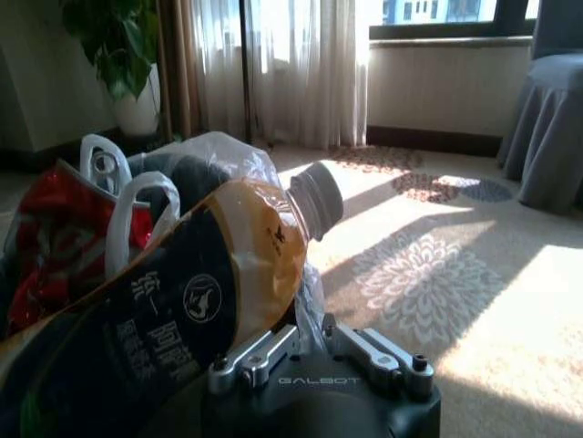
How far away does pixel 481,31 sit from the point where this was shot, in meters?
1.665m.
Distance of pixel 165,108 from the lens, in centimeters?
195.7cm.
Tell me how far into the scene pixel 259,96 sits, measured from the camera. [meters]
2.056m.
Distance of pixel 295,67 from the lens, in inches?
74.7in.
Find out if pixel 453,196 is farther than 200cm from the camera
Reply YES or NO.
NO.
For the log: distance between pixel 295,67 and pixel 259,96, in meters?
0.311m.
